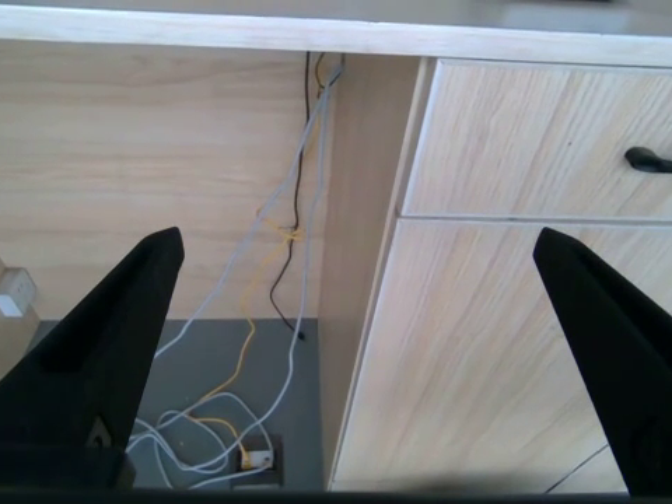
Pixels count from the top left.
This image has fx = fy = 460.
3D distance between pixel [655, 32] and pixel [160, 42]: 300 millimeters.
viewer distance to pixel [655, 32]: 285 millimeters.
estimated depth of pixel [653, 181]: 358 millimeters.
depth to pixel [268, 86]: 772 millimeters.
depth of pixel [301, 338]: 1207 millimeters.
farthest of pixel [297, 454] and pixel [650, 60]: Pixel [297, 454].
